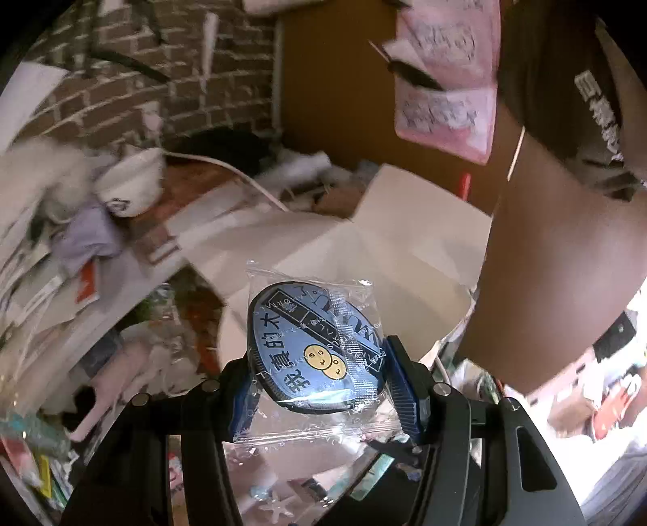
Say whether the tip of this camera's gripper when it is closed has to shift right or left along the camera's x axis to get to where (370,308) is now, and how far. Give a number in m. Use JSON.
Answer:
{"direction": "right", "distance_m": 0.023}

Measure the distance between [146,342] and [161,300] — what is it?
0.069 m

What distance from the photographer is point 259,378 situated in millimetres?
83

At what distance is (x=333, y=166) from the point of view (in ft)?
1.774

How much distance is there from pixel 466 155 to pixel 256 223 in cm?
36.6

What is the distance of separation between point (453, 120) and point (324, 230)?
29.6 cm

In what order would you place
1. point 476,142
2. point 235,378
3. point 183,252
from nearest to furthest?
point 235,378 → point 183,252 → point 476,142

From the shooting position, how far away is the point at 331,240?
0.243 m

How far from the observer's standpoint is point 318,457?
0.124m

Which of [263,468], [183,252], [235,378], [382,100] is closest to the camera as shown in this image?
[235,378]

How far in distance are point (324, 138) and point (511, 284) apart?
1.781ft

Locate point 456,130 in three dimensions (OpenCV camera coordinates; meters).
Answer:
(0.218, -0.238, 0.313)

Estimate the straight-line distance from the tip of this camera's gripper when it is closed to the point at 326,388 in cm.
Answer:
4.5

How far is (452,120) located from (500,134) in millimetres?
97

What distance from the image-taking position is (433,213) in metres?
0.211

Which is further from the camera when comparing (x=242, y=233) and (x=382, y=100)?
(x=382, y=100)

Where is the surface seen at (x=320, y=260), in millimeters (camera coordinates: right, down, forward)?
(-3, -15, 246)

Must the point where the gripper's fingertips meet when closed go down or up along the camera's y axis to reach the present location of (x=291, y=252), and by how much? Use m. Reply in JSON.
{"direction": "up", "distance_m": 0.055}

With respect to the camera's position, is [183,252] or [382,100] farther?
[382,100]

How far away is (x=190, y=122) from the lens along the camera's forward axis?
457 mm

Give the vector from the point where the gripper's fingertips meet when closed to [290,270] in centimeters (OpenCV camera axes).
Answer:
(-2.9, -3.9, 8.9)

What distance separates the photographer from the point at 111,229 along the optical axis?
236mm

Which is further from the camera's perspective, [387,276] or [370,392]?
[387,276]

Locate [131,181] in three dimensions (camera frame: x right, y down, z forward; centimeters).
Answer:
(-22.6, -11.1, 21.2)

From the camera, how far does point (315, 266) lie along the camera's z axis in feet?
0.799

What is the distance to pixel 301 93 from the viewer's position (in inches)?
19.66

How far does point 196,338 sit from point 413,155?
0.490 m
